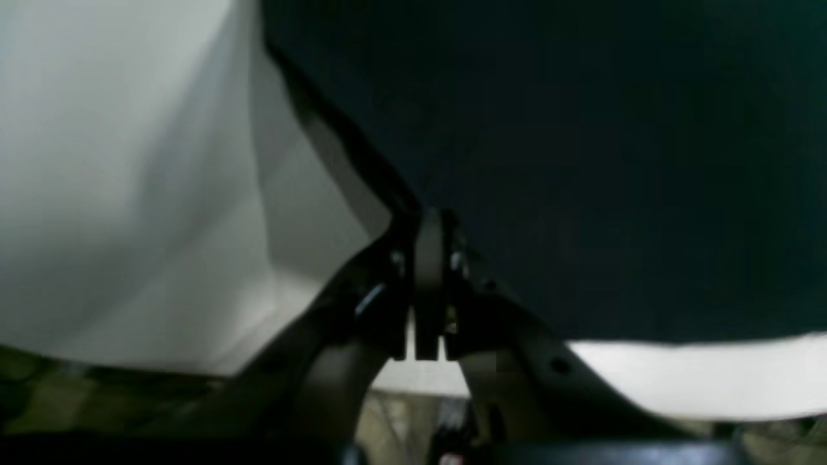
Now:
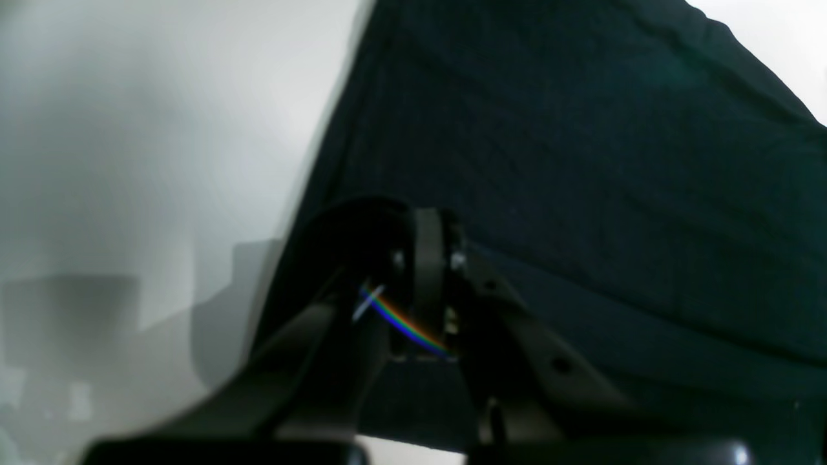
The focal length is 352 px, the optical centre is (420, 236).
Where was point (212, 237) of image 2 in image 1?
out of view
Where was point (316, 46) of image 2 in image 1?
out of view
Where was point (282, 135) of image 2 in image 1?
out of view
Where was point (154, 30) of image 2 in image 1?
out of view
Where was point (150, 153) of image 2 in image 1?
out of view
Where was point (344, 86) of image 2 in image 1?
out of view
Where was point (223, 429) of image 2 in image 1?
on the gripper
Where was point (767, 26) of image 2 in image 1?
out of view
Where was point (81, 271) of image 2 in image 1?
out of view
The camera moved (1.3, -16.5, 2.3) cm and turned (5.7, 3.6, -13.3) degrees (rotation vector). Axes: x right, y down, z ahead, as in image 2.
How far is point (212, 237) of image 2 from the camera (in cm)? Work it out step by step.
Match in image 1: out of view, so can't triangulate
Estimated depth ≈ 15.7 cm
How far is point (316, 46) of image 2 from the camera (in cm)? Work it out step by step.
Match in image 1: out of view, so can't triangulate
Estimated depth ≈ 17.7 cm
